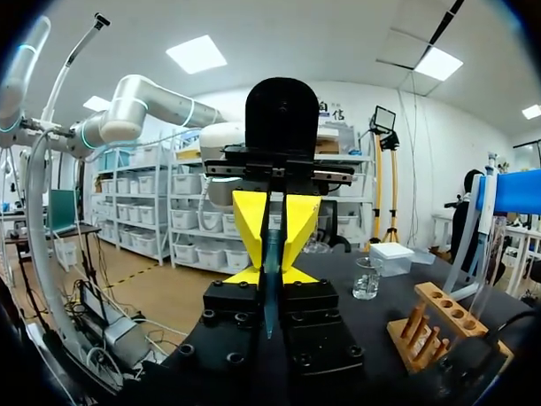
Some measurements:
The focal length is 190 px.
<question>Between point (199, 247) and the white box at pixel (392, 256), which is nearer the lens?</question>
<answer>the white box at pixel (392, 256)</answer>
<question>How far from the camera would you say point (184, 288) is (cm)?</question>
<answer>164.5cm</answer>
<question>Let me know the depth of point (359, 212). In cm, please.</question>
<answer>207.1cm</answer>
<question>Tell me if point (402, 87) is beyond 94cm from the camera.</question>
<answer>yes</answer>
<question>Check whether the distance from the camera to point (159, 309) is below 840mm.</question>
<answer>no</answer>
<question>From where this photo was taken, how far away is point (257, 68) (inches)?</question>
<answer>78.7in</answer>
